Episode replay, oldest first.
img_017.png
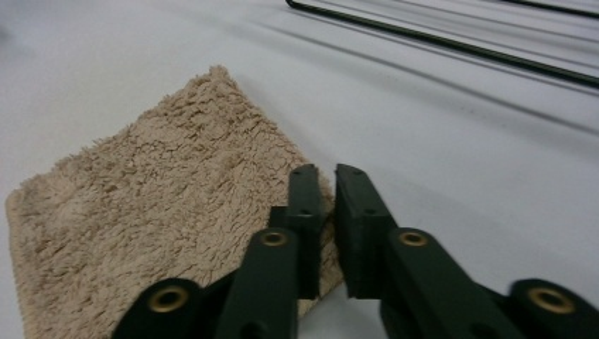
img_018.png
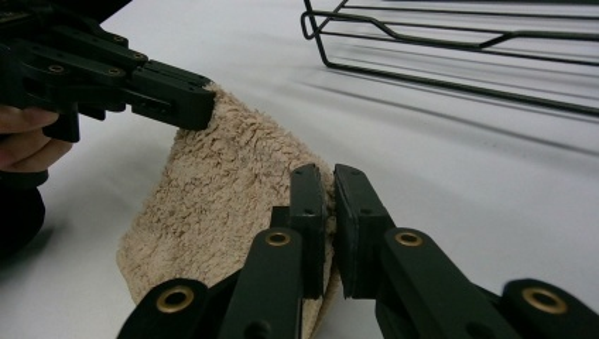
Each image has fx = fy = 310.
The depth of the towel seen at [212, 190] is 165 mm.
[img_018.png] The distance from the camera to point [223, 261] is 158 mm.
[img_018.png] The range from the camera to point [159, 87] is 151 mm.
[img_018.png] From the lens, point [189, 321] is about 49 mm away.
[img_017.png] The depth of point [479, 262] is 113 mm.
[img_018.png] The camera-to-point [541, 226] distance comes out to 142 mm.
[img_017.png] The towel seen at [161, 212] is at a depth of 135 mm.
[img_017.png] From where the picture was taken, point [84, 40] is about 251 mm away.
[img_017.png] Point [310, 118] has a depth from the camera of 164 mm.
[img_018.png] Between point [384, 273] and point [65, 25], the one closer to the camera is point [384, 273].
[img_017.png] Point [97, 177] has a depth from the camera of 161 mm.
